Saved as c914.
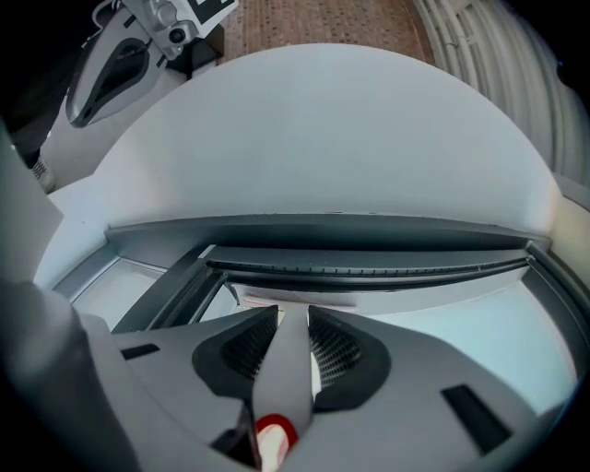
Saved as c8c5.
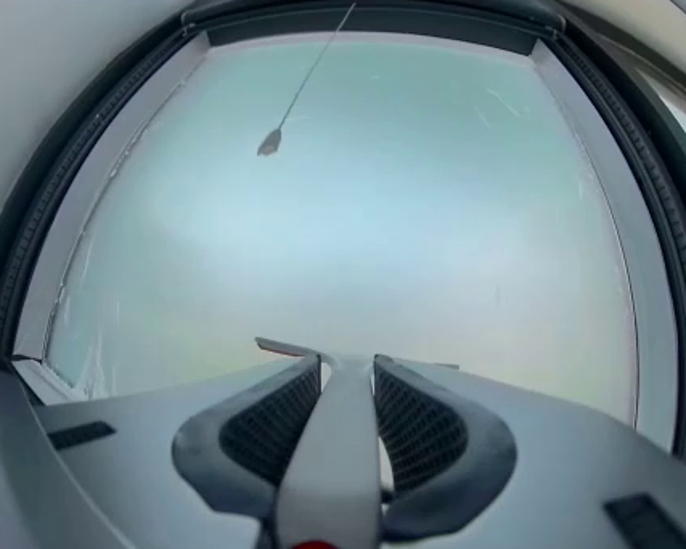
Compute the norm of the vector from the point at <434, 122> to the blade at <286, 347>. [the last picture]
About 31.6 centimeters.
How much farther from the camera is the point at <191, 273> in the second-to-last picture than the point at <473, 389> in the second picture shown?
7.9 centimeters.
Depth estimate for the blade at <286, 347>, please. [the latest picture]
About 20.6 centimeters.
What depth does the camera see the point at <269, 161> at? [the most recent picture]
About 26.9 centimeters.
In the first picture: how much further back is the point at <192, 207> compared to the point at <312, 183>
About 4.8 centimeters.
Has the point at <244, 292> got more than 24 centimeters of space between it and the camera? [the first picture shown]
No.
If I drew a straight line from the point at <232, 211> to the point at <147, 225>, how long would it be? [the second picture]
About 13.1 centimeters.
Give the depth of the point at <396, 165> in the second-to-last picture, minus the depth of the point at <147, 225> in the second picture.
-10.4 centimeters.
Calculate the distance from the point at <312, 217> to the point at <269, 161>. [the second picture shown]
About 10.4 centimeters.
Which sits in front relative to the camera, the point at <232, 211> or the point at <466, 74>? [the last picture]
The point at <232, 211>.
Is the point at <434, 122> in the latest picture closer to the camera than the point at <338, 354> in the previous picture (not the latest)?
No.
